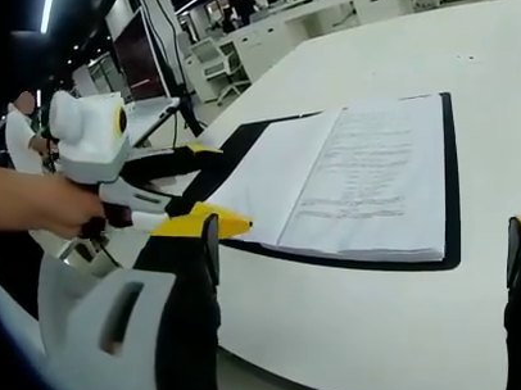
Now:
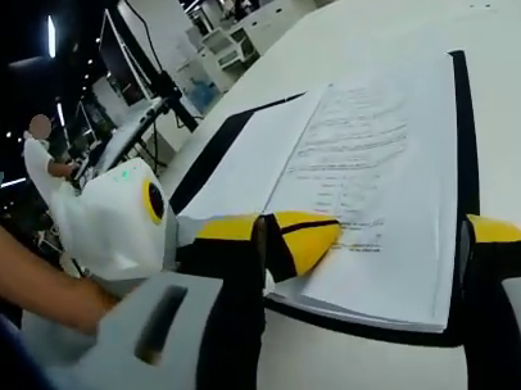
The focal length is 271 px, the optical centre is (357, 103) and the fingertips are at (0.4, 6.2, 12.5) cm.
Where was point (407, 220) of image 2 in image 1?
[411, 214]
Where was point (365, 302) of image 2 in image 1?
[386, 246]
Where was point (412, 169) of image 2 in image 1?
[415, 171]
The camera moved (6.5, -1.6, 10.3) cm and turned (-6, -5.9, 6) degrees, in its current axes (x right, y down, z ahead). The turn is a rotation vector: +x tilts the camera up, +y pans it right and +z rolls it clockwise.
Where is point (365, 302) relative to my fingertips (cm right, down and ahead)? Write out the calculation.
In image 1: (386, 246)
Lens distortion: too large to triangulate
Depth by eye ≈ 13.3 cm
Right of the camera ≈ 0.5 cm
Down from the camera ≈ 12.1 cm
Offset = (right, down, depth) − fingertips = (0.5, 12.1, 13.3) − (0.4, 6.2, 12.5) = (0.1, 5.9, 0.8) cm
Would the fingertips close on that exact spot? no
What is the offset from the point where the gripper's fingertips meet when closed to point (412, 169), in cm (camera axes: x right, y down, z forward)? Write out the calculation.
In image 1: (415, 171)
Lens distortion: small
With the camera's turn undone = (415, 171) rotated by (6, 5.9, -6) degrees = (449, 135)
Shift in x = 449 − 412 = 37 px
Pixels from centre = 449 − 357 = 92 px
Depth = (focal length × move right − pixels from centre × move ahead) / shift = (271 × 6.5 − 92 × 10.3) / 37 = (1761.5 − 947.6) / 37 = 813.9 / 37 = 22.0 cm
Right of the camera ≈ 4.6 cm
Down from the camera ≈ 5.6 cm
Offset = (right, down, depth) − fingertips = (4.6, 5.6, 22.0) − (0.4, 6.2, 12.5) = (4.2, -0.6, 9.5) cm
Would the fingertips close on that exact spot? no
